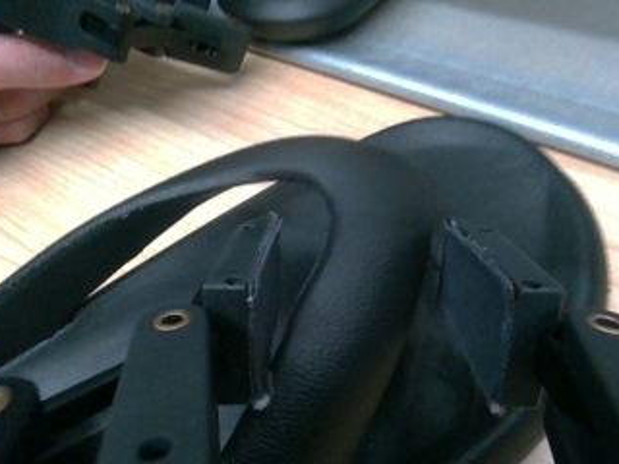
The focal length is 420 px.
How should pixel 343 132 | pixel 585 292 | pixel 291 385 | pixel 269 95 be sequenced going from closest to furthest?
pixel 291 385 < pixel 585 292 < pixel 343 132 < pixel 269 95

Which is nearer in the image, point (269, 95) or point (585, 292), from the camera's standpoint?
point (585, 292)

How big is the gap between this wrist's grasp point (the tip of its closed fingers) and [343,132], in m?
0.102

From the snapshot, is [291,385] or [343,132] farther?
[343,132]

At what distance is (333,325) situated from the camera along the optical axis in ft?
0.285

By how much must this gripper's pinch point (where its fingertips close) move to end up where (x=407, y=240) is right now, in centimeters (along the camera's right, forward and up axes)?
(1.2, -1.3, 0.6)

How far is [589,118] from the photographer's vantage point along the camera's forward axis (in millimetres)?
178

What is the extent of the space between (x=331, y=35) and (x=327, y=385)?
0.204m

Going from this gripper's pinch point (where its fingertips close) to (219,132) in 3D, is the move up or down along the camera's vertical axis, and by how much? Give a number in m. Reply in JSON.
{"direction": "up", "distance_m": 0.058}

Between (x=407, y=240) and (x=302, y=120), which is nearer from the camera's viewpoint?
(x=407, y=240)

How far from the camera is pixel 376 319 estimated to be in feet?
0.290

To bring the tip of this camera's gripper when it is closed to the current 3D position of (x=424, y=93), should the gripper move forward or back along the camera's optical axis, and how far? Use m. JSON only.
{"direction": "forward", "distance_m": 0.084}

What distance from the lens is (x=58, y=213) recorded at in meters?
0.192

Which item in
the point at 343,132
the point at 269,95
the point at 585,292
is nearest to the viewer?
the point at 585,292

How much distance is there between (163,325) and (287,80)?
0.181 meters

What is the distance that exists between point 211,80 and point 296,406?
0.653ft

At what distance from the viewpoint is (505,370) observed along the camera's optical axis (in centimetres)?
7.5

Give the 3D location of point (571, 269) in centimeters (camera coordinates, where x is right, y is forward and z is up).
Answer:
(7.9, 12.4, -1.1)

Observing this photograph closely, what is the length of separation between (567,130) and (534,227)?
0.063 metres

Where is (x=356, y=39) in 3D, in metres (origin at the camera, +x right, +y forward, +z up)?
(0.026, 0.230, 0.106)

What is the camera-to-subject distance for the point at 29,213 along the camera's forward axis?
194 millimetres

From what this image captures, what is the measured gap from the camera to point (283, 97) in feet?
0.708

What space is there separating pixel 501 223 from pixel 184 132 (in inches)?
6.01

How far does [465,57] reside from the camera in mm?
212

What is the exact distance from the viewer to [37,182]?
0.672 ft

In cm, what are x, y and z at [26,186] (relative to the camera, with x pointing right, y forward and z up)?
(-13.6, 20.4, 2.2)

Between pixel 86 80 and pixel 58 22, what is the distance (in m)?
0.030
